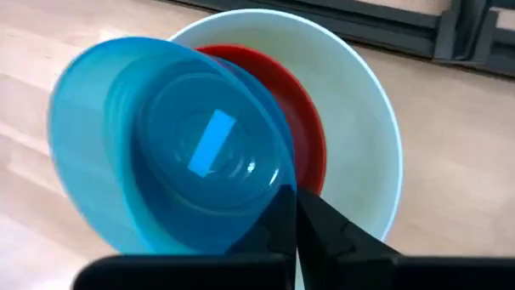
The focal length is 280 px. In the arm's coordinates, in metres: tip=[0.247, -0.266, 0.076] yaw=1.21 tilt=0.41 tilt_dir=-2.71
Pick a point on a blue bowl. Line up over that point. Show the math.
Blue bowl: pixel (171, 148)
Where the gripper would land: (312, 182)
Gap right in the image ≈ -0.075 m
Gap up in the image ≈ 0.018 m
Image right, in the arm's axes = (cos(yaw), sin(yaw)) = (cos(1.21), sin(1.21)) = (0.353, 0.936)
Image up, in the arm's axes = (-sin(yaw), cos(yaw)) = (-0.936, 0.353)
Move = gap right * image right + gap up * image up = -0.075 * (0.353, 0.936) + 0.018 * (-0.936, 0.353) = (-0.043, -0.064) m
New position = tip + move = (0.247, -0.266) + (-0.043, -0.064) = (0.204, -0.330) m
Distance to move = sqrt((-0.043)^2 + (-0.064)^2) = 0.077 m
Lined up before moving (within 0.02 m)? 0.077 >= 0.02, so no
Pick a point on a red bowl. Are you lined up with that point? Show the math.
Red bowl: pixel (278, 80)
Where the gripper would land: (312, 182)
Gap right in the image ≈ -0.019 m
Gap up in the image ≈ 0.054 m
Image right, in the arm's axes = (cos(yaw), sin(yaw)) = (cos(1.21), sin(1.21)) = (0.353, 0.936)
Image up, in the arm's axes = (-sin(yaw), cos(yaw)) = (-0.936, 0.353)
Move = gap right * image right + gap up * image up = -0.019 * (0.353, 0.936) + 0.054 * (-0.936, 0.353) = (-0.057, 0.001) m
New position = tip + move = (0.247, -0.266) + (-0.057, 0.001) = (0.190, -0.265) m
Distance to move = sqrt((-0.057)^2 + 0.001^2) = 0.057 m
Lined up (within 0.02 m)? 0.057 >= 0.02, so no
